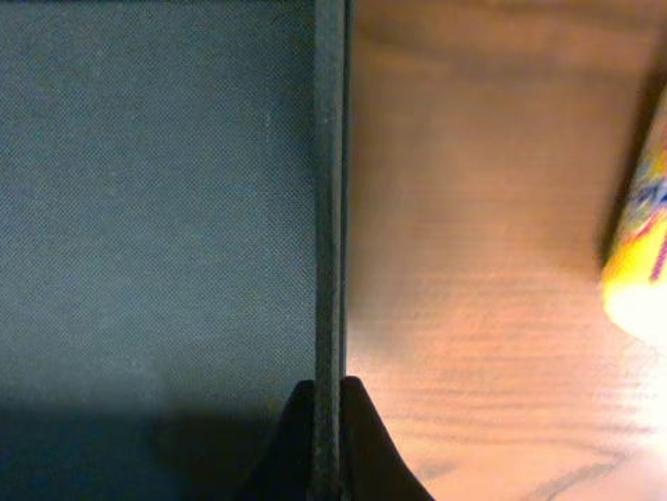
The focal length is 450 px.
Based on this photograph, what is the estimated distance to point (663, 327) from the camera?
0.508ft

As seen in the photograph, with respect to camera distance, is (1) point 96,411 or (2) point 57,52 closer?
(2) point 57,52

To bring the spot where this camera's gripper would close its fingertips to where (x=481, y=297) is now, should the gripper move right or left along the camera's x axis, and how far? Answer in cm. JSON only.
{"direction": "right", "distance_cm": 6.6}

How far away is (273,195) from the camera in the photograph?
0.173 m

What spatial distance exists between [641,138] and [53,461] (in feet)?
0.950

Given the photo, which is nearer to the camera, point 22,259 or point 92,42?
point 92,42

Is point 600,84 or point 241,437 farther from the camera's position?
point 241,437

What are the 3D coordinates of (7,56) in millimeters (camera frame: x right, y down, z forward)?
(-115, -68, 154)

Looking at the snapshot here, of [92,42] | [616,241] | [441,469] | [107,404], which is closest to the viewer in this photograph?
[92,42]

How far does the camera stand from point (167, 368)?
19.3cm

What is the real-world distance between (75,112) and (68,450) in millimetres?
152

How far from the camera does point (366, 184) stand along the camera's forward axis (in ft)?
0.573

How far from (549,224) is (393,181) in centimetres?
6.8

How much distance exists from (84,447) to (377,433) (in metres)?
0.192

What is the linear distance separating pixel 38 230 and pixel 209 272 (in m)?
0.069

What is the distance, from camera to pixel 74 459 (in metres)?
0.205

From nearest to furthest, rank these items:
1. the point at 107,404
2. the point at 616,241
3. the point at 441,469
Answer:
the point at 616,241, the point at 107,404, the point at 441,469

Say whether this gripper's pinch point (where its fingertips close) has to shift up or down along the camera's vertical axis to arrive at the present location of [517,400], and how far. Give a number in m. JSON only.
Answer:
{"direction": "down", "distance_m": 0.036}

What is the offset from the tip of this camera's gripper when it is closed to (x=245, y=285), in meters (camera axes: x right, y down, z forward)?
(-0.033, -0.020, 0.088)

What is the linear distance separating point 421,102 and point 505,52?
0.112 ft

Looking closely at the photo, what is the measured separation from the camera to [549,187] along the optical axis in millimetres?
181

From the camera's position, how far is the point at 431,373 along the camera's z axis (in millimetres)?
205

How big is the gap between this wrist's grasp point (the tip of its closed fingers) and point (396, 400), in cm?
12.3

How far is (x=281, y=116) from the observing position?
164 mm

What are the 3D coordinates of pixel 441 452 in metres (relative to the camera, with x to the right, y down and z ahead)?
(0.052, 0.099, 0.221)

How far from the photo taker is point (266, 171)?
170mm

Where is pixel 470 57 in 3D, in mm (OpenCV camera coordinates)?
(49, -69, 163)
